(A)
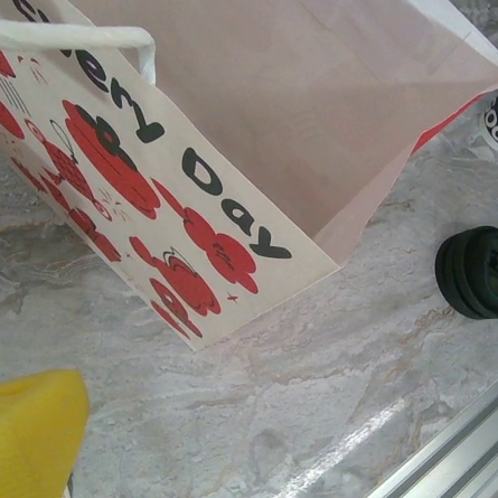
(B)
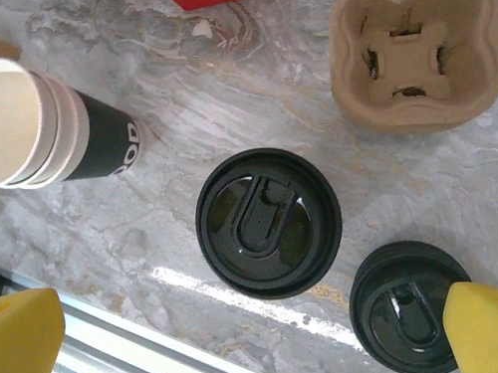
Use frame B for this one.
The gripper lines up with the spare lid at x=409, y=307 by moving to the right.
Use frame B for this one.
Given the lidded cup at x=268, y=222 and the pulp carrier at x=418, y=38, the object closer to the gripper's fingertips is the lidded cup.
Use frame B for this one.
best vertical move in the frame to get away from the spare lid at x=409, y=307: up
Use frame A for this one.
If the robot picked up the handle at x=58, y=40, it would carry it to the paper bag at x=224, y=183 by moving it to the right in the frame.
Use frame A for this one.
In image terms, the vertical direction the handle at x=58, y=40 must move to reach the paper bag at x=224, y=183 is down.
